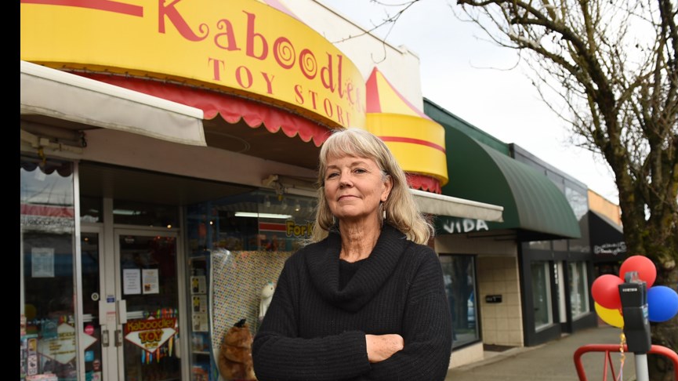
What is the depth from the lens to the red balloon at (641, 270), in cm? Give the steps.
Edge pixels: (620, 265), (656, 276)
Physical size across the view ~ 30.1 cm
Size in pixels = sqrt((656 - 620)**2 + (276 - 265)**2) = 38 px
Focal length ~ 540 px
Depth = focal length * physical size / size in pixels = 540 * 30.1 / 38 = 427.7 cm
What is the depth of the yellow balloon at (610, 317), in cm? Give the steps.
Edge pixels: (595, 311), (623, 320)
Physical size across the view ~ 25.1 cm
Size in pixels = sqrt((623 - 595)**2 + (320 - 311)**2) = 29 px
Depth = focal length * physical size / size in pixels = 540 * 25.1 / 29 = 467.4 cm
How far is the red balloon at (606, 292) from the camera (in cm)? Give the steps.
Edge pixels: (607, 274), (607, 308)
Physical size across the view ~ 27.5 cm
Size in pixels = 308 - 274 = 34 px
Depth = focal length * physical size / size in pixels = 540 * 27.5 / 34 = 436.8 cm
